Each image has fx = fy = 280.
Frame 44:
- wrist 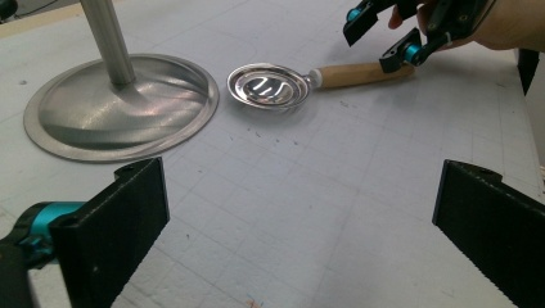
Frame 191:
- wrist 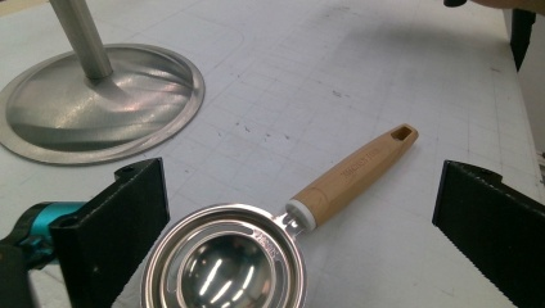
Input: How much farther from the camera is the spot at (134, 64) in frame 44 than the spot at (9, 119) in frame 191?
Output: 0.072 m
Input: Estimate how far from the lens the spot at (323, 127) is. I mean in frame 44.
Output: 0.234 m
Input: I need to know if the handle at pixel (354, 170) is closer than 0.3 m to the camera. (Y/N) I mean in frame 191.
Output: Y
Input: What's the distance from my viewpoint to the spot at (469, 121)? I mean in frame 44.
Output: 0.261 m
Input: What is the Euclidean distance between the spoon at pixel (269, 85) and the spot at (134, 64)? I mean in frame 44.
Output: 0.127 m
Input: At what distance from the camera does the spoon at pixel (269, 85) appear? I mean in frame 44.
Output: 0.256 m
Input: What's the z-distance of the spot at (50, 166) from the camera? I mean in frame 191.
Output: 0.170 m
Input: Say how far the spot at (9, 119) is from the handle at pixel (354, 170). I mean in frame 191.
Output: 0.229 m
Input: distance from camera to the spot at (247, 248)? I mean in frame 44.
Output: 0.155 m
